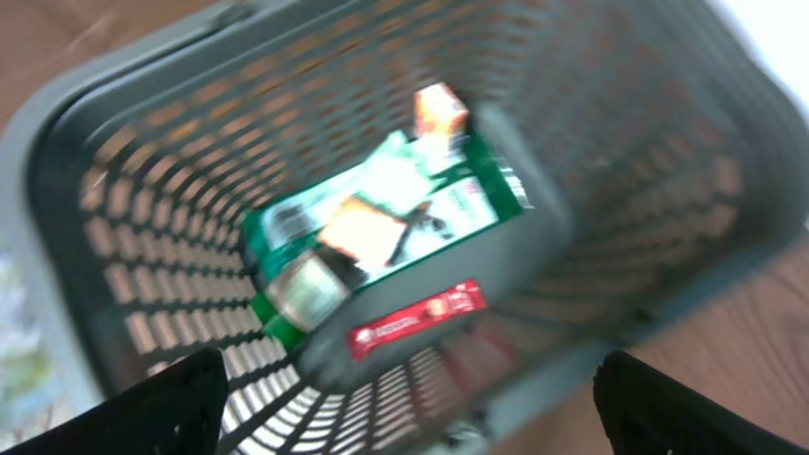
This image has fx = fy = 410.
Still short of the basket @ (632,164) after the jaws advance 50 centimeters straight ahead?
No.
State the lateral offset of the green packet @ (480,209) with respect to the gripper tips. Use cm. Digits only. Use signs: + is right.
8.6
Which side of the fingers is the basket @ (632,164) on, and how far over? Use cm. Digits only. Use signs: + is right.
20.1
